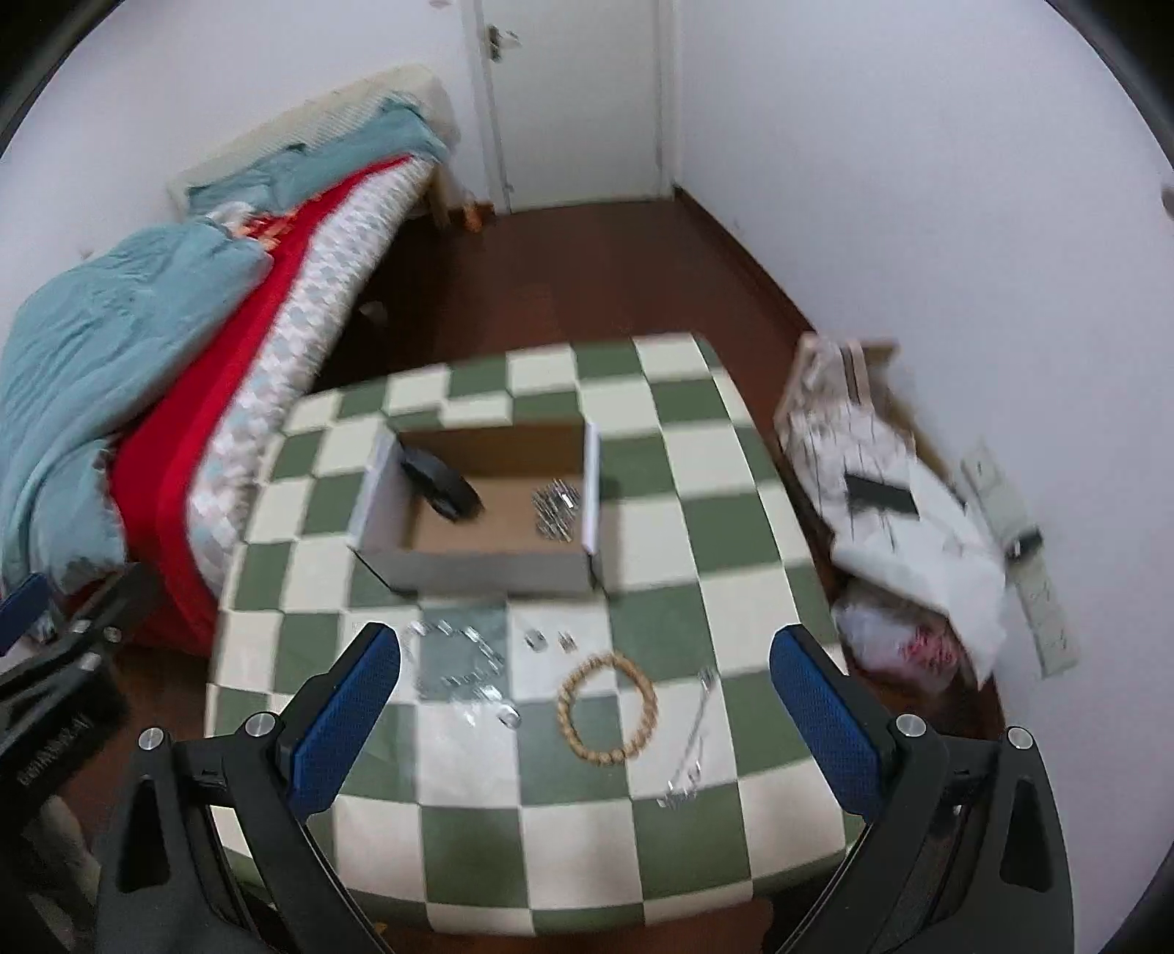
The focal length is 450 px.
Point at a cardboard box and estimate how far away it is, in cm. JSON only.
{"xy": [540, 455], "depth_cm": 38.3}
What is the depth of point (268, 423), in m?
0.511
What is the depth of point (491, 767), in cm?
26.8
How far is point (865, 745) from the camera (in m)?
0.060
